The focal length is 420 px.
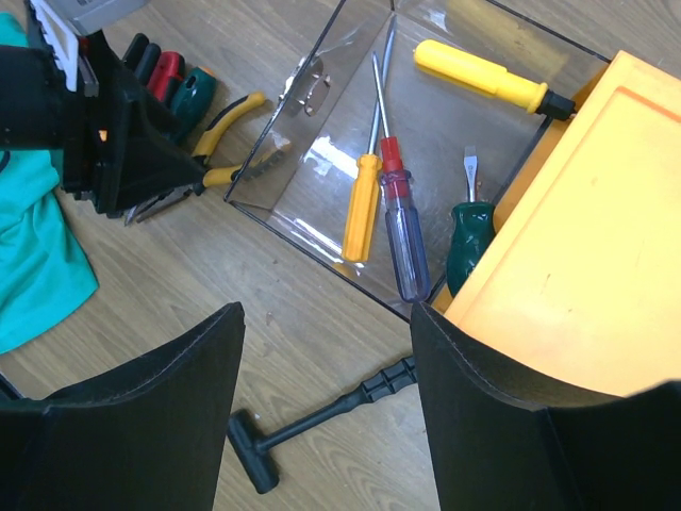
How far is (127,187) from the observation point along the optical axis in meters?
0.283

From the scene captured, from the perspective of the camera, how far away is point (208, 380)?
11.0 cm

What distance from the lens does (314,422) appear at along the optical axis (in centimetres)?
35.4

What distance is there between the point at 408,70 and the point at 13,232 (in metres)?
0.401

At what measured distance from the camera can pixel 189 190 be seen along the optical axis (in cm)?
37.8

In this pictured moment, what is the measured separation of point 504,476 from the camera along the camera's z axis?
0.066 m

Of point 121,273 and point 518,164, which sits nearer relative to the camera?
point 518,164

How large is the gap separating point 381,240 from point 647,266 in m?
0.151

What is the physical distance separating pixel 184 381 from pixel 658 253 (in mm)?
206

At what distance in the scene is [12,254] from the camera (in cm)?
40.2

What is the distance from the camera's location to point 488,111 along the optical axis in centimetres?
33.5

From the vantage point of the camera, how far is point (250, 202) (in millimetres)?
260

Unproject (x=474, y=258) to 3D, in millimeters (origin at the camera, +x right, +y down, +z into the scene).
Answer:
(73, 0, 234)

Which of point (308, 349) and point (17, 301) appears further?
point (17, 301)

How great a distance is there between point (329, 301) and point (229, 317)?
0.769 feet

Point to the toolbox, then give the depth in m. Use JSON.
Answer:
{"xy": [575, 245], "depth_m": 0.195}

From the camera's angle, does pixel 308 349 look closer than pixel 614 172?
No

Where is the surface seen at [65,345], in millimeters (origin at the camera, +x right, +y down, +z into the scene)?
(-276, 87, 411)
